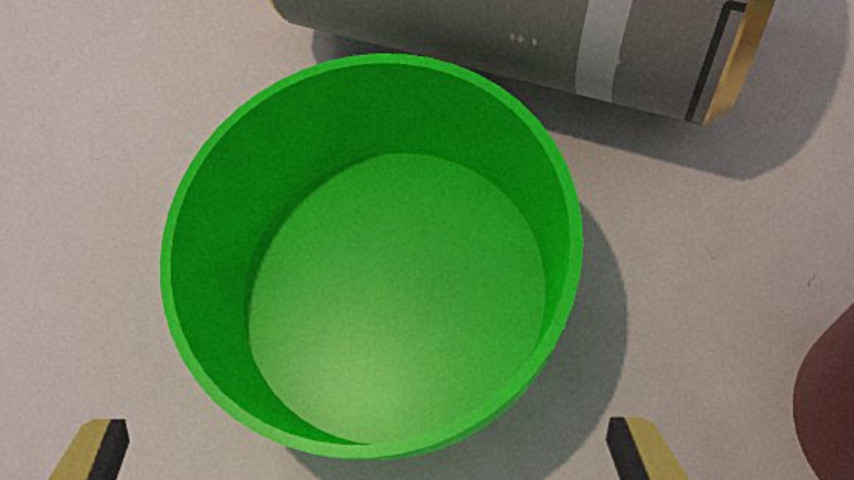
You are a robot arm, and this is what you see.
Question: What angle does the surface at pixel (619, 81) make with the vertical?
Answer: ~2°.

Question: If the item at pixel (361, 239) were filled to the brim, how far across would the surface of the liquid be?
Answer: ~90 millimetres.

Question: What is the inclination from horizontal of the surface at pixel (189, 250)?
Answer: ~86°.

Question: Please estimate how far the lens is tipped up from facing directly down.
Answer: ~22°.

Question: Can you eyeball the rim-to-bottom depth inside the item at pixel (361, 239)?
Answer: ~38 millimetres.

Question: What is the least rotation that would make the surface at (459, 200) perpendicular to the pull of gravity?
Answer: ~0°.

